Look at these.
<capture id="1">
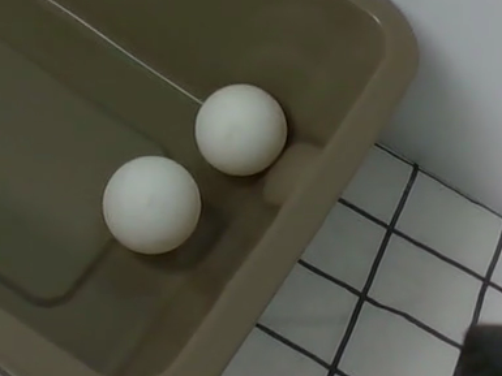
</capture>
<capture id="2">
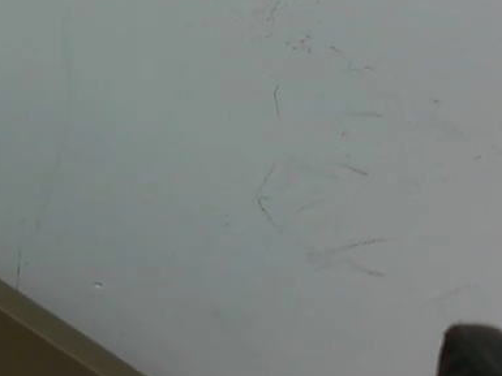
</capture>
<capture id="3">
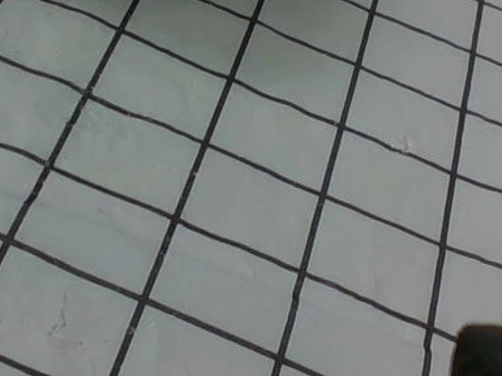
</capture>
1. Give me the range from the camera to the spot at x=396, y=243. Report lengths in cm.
44.0 cm.
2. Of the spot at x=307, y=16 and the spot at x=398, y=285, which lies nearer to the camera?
The spot at x=398, y=285.
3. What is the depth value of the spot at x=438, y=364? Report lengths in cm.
41.1 cm.
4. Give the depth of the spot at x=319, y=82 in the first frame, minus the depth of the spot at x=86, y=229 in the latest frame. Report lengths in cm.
12.2 cm.
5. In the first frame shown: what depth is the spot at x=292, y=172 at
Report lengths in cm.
51.6 cm.
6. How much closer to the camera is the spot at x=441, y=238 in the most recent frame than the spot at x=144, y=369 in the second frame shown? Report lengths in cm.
10.8 cm.
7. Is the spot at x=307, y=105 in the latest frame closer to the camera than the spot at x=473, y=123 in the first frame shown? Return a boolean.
True
